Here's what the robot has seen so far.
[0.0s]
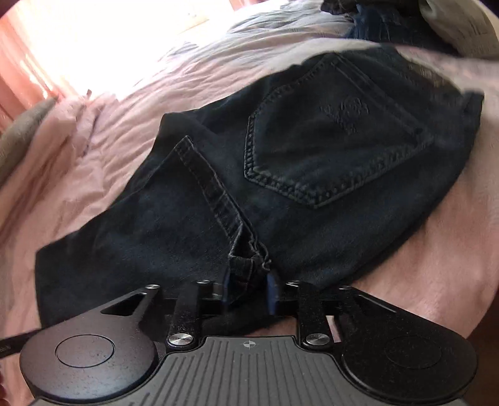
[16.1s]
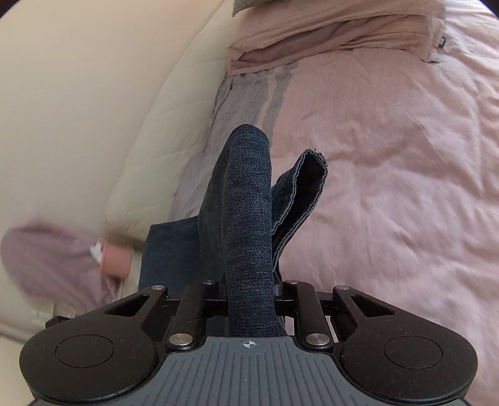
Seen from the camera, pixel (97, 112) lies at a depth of 75.7 centimetres.
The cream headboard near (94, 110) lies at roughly 74.5 centimetres from the camera.
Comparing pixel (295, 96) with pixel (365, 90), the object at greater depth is pixel (295, 96).
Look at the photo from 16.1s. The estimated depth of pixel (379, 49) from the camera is 31.7 centimetres.
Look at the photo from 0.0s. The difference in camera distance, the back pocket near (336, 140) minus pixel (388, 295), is 6.1 centimetres.
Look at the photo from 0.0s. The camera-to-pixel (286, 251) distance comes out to 15.6 centimetres.
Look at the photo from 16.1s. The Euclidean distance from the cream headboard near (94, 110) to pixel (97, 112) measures 2.3 centimetres.
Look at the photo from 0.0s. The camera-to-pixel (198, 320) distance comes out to 6.6 centimetres.
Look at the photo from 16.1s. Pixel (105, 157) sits 83.3 centimetres from the camera.
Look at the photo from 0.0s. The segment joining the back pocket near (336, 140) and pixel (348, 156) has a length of 2.1 centimetres.
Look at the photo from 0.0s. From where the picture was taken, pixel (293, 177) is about 19.0 centimetres away.
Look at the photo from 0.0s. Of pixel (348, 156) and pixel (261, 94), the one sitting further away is pixel (261, 94).
